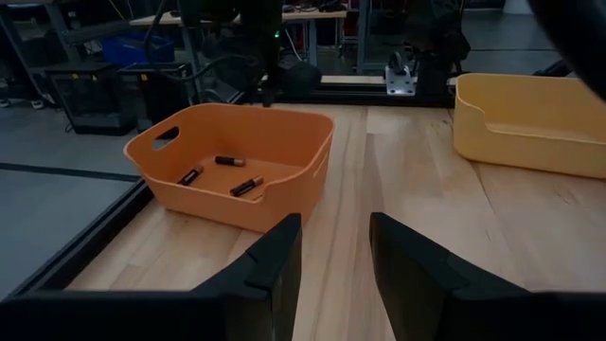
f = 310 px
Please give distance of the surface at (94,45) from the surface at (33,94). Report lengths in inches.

30.0 inches.

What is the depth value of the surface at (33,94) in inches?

120.3 inches.

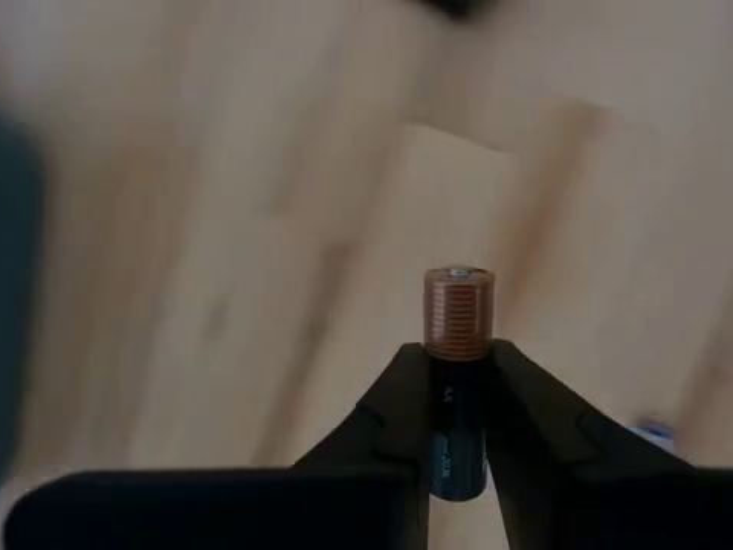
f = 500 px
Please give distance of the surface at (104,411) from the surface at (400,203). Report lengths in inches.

6.2 inches.

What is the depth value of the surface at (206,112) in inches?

7.5 inches.

